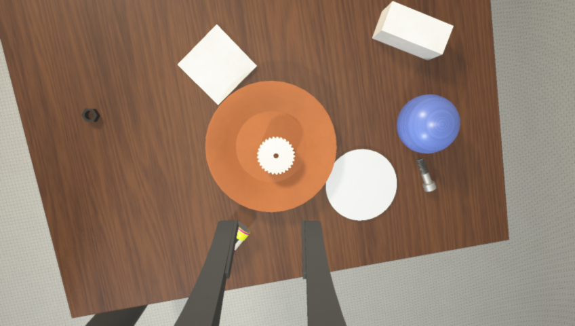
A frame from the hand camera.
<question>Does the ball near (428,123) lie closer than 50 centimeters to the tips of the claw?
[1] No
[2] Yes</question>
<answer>2</answer>
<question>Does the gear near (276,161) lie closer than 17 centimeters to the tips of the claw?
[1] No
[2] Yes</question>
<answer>1</answer>
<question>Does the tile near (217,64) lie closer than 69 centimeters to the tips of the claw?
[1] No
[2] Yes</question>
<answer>2</answer>
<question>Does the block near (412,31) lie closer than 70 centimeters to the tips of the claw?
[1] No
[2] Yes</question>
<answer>2</answer>
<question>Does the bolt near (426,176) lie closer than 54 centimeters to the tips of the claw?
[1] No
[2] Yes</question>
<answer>2</answer>
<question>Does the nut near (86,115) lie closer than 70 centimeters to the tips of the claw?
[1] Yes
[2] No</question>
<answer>1</answer>
